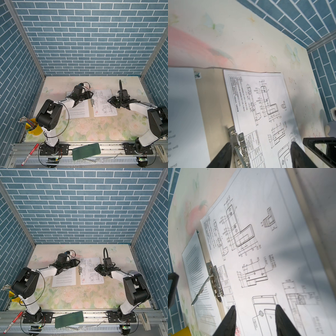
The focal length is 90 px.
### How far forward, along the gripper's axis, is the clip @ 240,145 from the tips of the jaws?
5.3 cm

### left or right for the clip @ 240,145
Left

